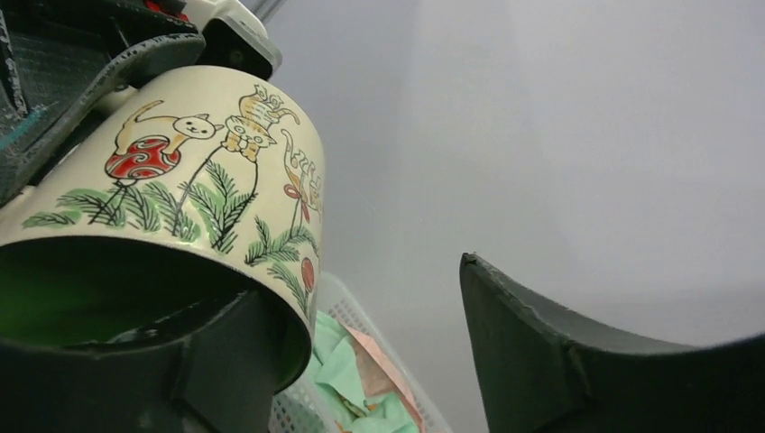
Distance of the mug from the gripper fingertips? Measure in cm. Use a full sentence.
Answer:
The mug lies roughly 7.0 centimetres from the fingertips.
